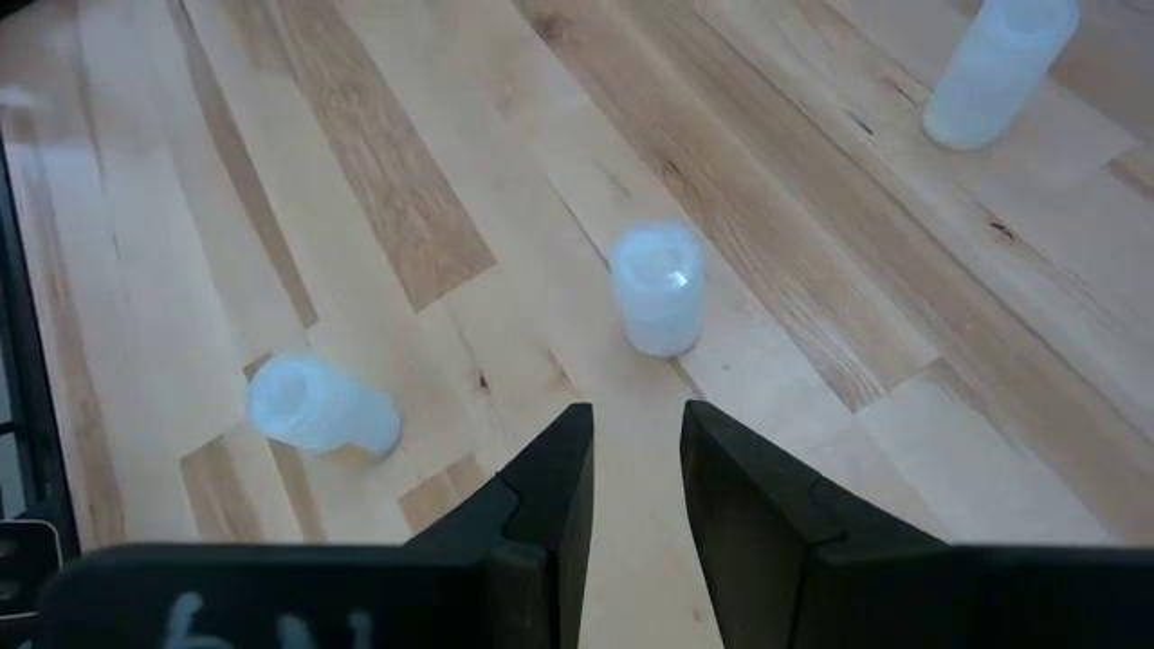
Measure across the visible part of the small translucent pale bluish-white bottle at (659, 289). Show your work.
Actual span ≈ 3.2 cm
Endpoints: (614, 292), (704, 288)
Span in the image = √((704 - 614)² + (292 - 288)²) = 90 px
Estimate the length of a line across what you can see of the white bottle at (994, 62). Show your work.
Actual span ≈ 3.4 cm
Endpoints: (961, 41), (1034, 88)
Span in the image = √((1034 - 961)² + (88 - 41)²) = 87 px
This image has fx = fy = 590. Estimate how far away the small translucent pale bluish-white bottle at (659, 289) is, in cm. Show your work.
Distance from the camera = focal length × actual span / span in the image = 590 × 3.2 / 90 = 21.0 cm
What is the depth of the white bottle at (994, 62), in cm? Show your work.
Distance from the camera = focal length × actual span / span in the image = 590 × 3.4 / 87 = 23.1 cm
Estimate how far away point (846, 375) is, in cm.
24.0
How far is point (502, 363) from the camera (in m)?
0.268
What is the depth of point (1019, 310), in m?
0.237
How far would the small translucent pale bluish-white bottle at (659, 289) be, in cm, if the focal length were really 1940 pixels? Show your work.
Distance from the camera = focal length × actual span / span in the image = 1940 × 3.2 / 90 = 69.0 cm
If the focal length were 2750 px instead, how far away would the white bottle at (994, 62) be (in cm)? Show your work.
Distance from the camera = focal length × actual span / span in the image = 2750 × 3.4 / 87 = 107.5 cm
